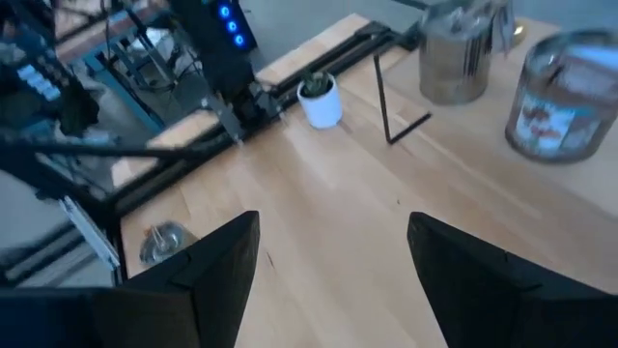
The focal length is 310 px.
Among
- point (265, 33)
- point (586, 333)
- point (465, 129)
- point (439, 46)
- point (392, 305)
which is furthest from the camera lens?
point (265, 33)

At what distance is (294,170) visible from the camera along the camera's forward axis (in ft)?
1.906

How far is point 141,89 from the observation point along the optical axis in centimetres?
238.1

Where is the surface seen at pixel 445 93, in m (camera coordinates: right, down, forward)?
(0.159, -0.091, 0.359)

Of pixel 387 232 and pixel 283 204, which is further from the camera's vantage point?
pixel 283 204

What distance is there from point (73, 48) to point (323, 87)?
1481mm

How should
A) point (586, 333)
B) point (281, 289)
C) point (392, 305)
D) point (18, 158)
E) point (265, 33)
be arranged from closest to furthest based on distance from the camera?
point (586, 333)
point (392, 305)
point (281, 289)
point (18, 158)
point (265, 33)

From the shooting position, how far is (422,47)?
34.3 cm

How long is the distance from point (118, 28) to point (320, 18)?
5.419 feet

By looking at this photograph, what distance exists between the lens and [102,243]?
57.0cm

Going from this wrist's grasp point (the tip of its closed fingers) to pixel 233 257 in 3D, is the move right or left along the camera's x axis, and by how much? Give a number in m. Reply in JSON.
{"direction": "left", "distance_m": 0.029}

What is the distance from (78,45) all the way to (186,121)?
1.124 meters

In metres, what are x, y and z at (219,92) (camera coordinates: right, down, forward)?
(-0.171, -0.155, 0.606)

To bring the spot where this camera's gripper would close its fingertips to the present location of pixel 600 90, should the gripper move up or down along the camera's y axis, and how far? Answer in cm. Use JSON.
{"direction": "up", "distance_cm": 7.6}

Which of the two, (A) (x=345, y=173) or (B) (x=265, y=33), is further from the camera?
(B) (x=265, y=33)

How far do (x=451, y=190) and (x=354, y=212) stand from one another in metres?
0.147

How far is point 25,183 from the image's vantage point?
511mm

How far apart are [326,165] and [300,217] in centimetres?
10.8

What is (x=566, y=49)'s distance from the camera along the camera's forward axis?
22.4 cm

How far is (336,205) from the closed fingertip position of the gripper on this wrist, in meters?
0.403

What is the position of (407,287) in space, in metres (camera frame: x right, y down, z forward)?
(0.128, 0.149, 0.403)

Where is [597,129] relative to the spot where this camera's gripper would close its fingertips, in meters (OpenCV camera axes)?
(0.226, -0.054, 0.144)

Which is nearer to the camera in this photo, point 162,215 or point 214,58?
point 214,58

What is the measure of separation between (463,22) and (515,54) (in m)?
0.123

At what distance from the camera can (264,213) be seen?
54.4 cm

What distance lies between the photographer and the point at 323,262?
45.7 centimetres

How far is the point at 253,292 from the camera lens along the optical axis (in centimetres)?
46.2
